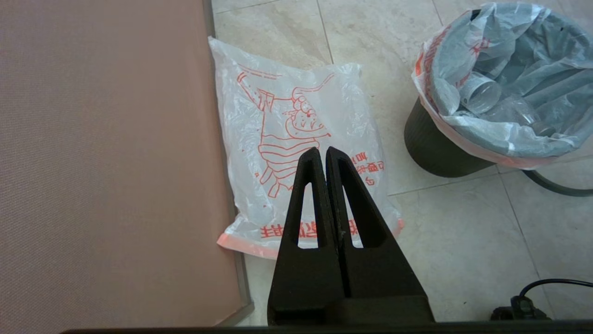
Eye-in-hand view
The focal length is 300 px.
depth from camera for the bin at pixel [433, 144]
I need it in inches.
23.7
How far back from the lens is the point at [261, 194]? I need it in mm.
537
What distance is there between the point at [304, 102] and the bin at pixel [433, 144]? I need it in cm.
29.4
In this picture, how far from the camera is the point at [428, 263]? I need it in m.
0.666
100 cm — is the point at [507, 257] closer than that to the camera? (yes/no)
yes
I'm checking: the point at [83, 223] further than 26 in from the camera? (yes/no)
no
